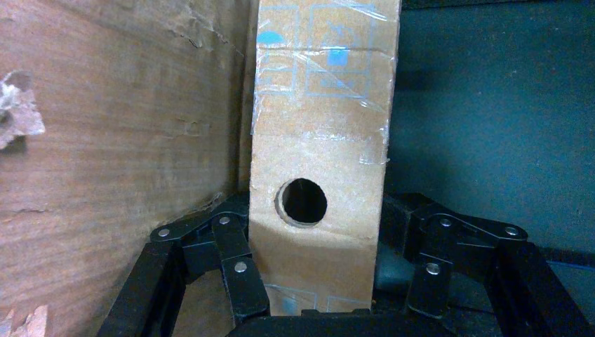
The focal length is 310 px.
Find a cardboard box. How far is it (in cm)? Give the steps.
Location: (320, 168)
Endpoints: (251, 152), (387, 160)
Size in pixels = sqrt((387 - 251)^2 + (160 - 152)^2) = 136 px
Actual size: about 5.3 cm
Distance = focal length * actual size / size in pixels = 310 * 5.3 / 136 = 12.1 cm
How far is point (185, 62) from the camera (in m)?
0.118
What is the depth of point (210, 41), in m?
0.127
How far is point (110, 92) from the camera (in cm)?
9.4
